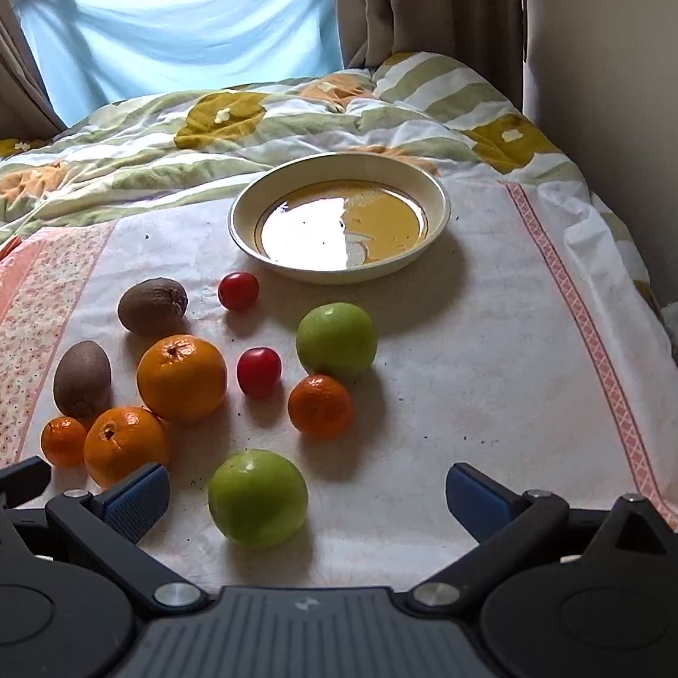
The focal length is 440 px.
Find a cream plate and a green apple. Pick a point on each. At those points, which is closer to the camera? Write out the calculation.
Cream plate: at (336, 216), depth ~ 41.1 cm
Green apple: at (257, 494), depth ~ 21.4 cm
Comparison: 21.4 < 41.1
Answer: green apple
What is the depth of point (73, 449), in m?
0.277
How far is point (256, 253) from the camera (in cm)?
37.8
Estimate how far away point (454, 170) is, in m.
0.748
